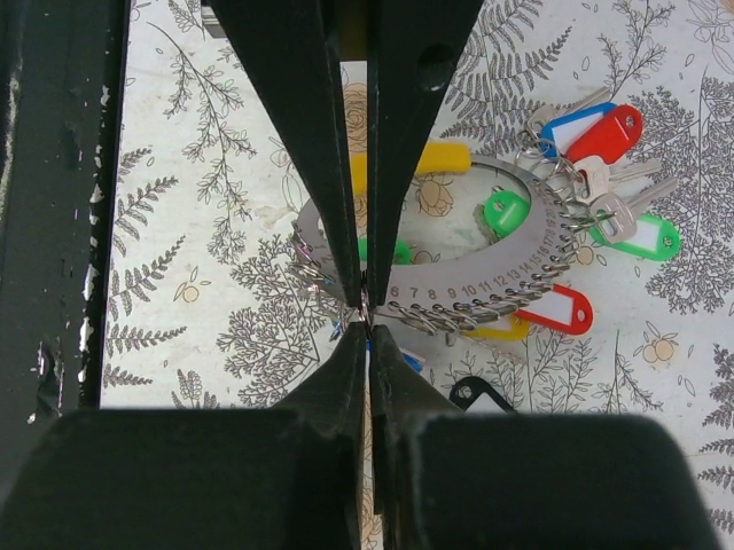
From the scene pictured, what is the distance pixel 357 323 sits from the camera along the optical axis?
0.475 feet

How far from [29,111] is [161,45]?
0.230ft

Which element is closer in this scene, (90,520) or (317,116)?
(90,520)

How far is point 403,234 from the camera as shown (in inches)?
8.61

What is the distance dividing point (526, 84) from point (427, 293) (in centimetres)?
14.2

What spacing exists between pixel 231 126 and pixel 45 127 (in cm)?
8.8

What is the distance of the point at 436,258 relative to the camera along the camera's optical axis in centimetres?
21.9

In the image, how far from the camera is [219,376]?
20.5cm

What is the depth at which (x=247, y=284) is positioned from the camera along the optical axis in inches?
8.30

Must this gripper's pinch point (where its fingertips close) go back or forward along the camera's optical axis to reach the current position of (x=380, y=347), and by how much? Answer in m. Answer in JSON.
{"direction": "back", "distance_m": 0.031}

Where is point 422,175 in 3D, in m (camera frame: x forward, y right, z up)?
(0.223, 0.026, 0.052)

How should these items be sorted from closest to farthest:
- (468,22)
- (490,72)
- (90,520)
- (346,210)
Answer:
(90,520) < (468,22) < (346,210) < (490,72)

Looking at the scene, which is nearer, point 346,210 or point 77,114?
point 346,210

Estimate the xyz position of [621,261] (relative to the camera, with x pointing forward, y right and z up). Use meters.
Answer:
(0.224, 0.126, 0.009)

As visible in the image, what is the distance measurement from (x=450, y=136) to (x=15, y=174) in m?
0.21

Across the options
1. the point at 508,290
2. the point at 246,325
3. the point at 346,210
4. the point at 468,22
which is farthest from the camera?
the point at 246,325

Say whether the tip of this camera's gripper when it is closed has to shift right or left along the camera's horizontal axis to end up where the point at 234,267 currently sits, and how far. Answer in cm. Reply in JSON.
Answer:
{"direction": "left", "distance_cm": 6.4}

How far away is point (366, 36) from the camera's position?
0.284ft

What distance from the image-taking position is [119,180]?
0.21 meters

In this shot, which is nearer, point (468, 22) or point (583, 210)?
point (468, 22)

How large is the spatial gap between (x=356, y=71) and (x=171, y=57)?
0.09 m

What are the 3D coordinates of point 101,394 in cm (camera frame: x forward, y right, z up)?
(20.1, -12.2, -5.2)

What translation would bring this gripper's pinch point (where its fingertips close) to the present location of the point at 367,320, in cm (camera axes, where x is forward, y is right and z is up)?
(0.5, -0.1, 0.5)

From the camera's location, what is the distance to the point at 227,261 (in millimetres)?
212

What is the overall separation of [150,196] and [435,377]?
16.0cm

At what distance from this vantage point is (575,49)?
0.777ft

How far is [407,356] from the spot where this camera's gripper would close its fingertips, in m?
0.07
